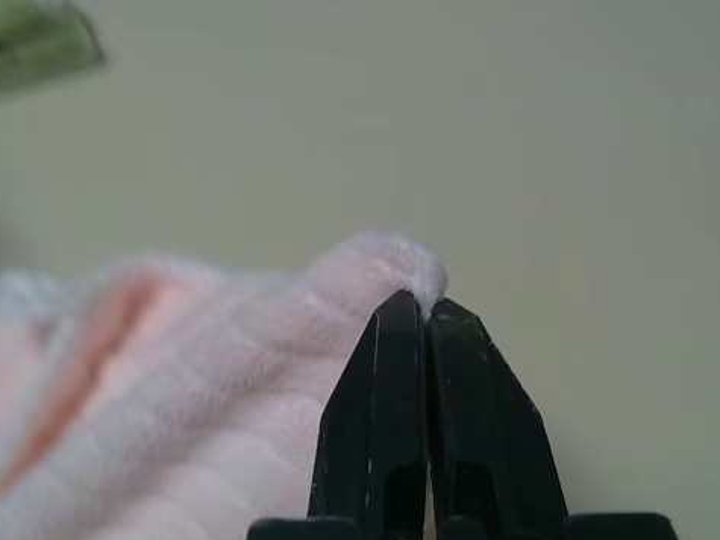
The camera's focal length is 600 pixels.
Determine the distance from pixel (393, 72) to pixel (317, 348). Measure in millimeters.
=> Approximately 260 millimeters.
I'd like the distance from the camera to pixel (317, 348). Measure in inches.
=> Approximately 6.8 inches.
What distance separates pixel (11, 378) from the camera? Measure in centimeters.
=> Approximately 21.1 centimeters.
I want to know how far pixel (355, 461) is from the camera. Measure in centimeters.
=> Approximately 8.6 centimeters.
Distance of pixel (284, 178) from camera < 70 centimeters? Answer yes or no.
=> Yes.
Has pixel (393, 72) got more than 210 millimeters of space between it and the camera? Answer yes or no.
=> Yes.
